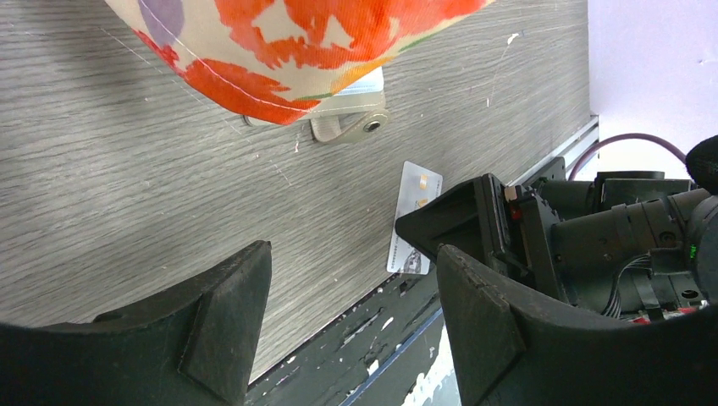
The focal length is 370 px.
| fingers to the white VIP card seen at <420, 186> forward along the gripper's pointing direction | 12 centimetres |
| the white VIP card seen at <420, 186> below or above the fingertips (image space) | above |
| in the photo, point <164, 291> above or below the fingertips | below |
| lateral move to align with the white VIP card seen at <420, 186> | right: 5 centimetres |
